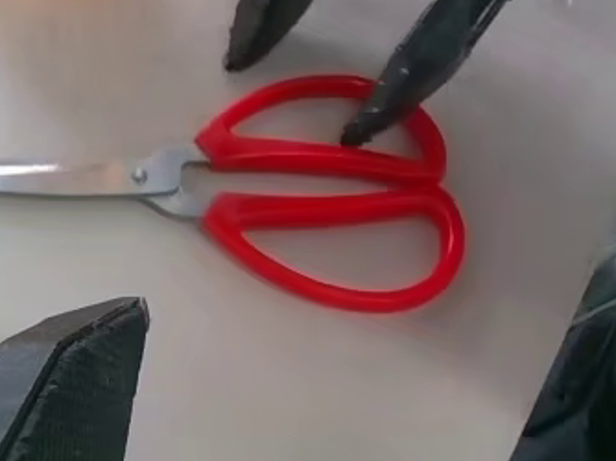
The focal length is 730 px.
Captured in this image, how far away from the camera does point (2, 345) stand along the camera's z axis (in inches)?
3.05

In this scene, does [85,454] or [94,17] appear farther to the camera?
[94,17]

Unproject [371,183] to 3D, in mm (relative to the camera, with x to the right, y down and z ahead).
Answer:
(21, -15, 245)

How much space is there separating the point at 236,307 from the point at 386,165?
0.239ft

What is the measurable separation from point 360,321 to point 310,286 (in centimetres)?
1.8

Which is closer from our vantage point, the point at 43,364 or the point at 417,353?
the point at 43,364

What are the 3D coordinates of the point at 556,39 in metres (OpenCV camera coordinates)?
(0.103, -0.079, 0.307)

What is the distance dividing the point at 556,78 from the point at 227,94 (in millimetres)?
135

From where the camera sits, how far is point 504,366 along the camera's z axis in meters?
0.219

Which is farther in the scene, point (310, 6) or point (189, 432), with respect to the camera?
point (310, 6)

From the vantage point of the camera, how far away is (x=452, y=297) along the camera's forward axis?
227mm

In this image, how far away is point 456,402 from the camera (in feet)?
0.683

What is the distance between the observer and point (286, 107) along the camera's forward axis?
9.96 inches

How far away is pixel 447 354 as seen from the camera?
21.6cm

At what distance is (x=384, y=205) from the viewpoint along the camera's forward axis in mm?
235

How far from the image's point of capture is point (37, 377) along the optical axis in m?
0.071

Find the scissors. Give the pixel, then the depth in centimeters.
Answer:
(290,189), 23.5 centimeters

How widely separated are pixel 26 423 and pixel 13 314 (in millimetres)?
133
